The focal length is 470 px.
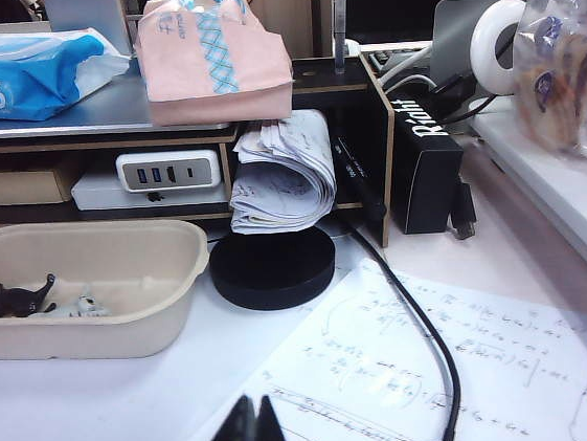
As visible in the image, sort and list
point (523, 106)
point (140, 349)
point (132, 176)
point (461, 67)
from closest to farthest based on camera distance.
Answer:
point (140, 349) < point (132, 176) < point (523, 106) < point (461, 67)

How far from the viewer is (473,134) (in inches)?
22.32

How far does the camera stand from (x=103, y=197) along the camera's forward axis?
39.5 cm

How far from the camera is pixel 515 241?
0.406 metres

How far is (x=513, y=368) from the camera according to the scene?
28.8cm

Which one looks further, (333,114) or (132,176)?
(333,114)

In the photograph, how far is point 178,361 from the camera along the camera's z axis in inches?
12.13

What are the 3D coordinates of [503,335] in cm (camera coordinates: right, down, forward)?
(13.8, 7.5, 31.1)

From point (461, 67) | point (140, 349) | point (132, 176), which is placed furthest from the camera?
point (461, 67)

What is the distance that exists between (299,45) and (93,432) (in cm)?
42.8

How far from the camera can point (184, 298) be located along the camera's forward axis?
0.321m

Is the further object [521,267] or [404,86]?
[404,86]

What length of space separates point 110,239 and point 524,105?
1.274ft

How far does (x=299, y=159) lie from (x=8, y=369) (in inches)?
9.15

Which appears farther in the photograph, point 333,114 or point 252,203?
point 333,114

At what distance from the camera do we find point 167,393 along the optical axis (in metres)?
0.287

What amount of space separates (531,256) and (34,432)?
36.9 centimetres

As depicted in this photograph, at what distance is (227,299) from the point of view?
1.164ft

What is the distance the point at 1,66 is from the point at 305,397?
1.035 ft

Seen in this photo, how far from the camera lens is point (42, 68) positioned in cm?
35.7

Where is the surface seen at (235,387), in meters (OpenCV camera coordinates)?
(-0.034, 0.100, 0.288)

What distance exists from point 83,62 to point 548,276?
41.1 cm

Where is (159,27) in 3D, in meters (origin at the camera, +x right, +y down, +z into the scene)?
(-0.097, -0.139, 0.347)
